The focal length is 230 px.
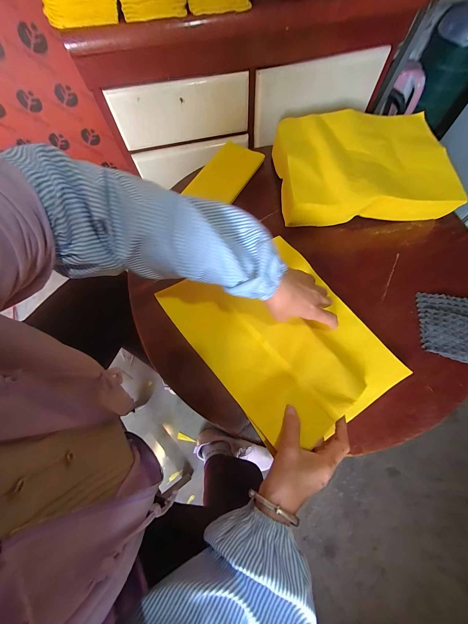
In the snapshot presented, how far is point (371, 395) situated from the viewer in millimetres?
361

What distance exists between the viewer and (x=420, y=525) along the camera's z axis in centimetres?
71.7

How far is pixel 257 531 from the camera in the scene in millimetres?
240

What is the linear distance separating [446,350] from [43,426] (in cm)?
57.9

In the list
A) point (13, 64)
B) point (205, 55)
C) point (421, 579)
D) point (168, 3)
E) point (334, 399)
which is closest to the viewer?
point (334, 399)

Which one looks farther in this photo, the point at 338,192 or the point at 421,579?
the point at 421,579

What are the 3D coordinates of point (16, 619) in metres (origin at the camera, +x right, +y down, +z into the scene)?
(-0.119, 0.169, 0.126)

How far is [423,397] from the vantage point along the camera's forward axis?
379mm

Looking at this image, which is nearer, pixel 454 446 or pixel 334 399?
pixel 334 399

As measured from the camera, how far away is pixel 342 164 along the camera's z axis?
46.5cm

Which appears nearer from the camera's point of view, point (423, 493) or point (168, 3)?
point (168, 3)

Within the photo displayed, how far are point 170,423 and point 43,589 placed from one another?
0.73m

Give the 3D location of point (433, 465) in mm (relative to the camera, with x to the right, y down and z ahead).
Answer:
(697, 538, 776)

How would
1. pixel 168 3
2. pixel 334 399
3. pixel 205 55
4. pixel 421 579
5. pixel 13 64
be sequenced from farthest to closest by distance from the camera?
pixel 13 64, pixel 421 579, pixel 205 55, pixel 168 3, pixel 334 399

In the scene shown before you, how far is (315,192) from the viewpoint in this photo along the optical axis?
44.4 centimetres

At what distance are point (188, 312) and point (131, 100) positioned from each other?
0.53 meters

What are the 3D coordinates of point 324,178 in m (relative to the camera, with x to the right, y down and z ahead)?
(0.181, -0.267, 0.451)

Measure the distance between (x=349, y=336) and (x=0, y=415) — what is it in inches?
17.11

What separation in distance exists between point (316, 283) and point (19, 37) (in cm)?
123.4

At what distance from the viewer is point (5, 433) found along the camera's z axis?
0.560 feet

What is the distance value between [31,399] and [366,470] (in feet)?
3.25

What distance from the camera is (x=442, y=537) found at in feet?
2.33

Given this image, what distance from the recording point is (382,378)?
370 mm
